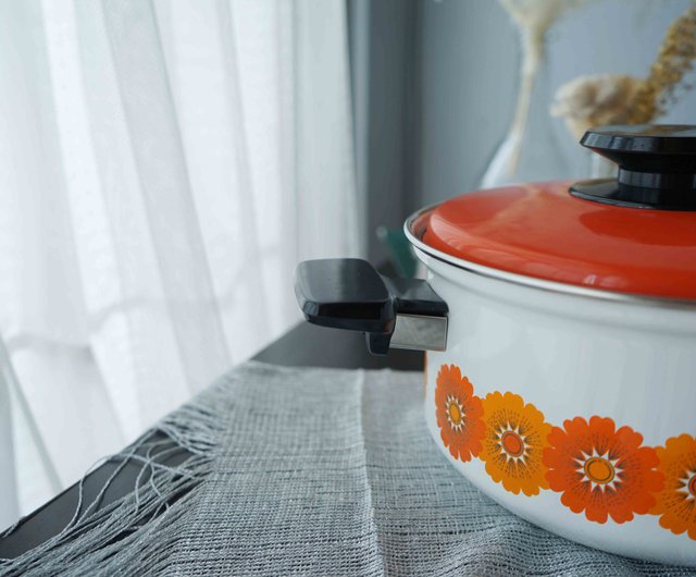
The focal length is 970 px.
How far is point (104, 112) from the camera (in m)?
0.55
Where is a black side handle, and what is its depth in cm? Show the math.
Position in the image: (361, 298)
Opposite edges: (295, 285), (445, 315)
Size in pixels = √((445 - 295)² + (315 - 285)²) = 153 px
Real size ≈ 6.5 cm
Distance = focal length · real size / size in pixels = 970 · 6.5 / 153 = 41.2 cm
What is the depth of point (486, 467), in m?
0.42
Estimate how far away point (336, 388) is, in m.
0.55
